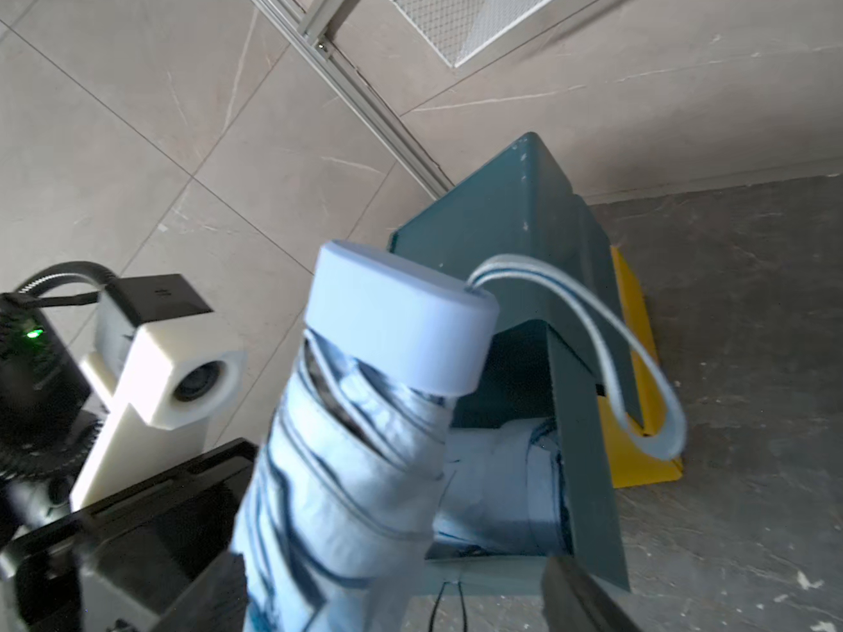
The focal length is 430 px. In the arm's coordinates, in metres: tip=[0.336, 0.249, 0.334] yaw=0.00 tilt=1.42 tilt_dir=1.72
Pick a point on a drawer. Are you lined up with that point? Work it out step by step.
Drawer: at (586, 472)
Spot straight below the gripper: below the picture
Gap right in the picture ≈ 0.000 m
Gap up in the picture ≈ 0.093 m
Picture right, in the arm's axes = (cos(yaw), sin(yaw)) = (cos(0.00), sin(0.00)) = (1.000, 0.000)
Picture up, in the arm's axes = (-sin(yaw), cos(yaw)) = (0.000, 1.000)
Move = gap right × picture right + gap up × picture up = 0.000 × (1.000, 0.000) + 0.093 × (0.000, 1.000) = (0.000, 0.093) m
Goal = tip + move = (0.336, 0.249) + (0.000, 0.093) = (0.336, 0.342) m
Distance to move = √(0.000² + 0.093²) = 0.093 m
Lined up (within 0.02 m)? 0.093 ≥ 0.02, so no
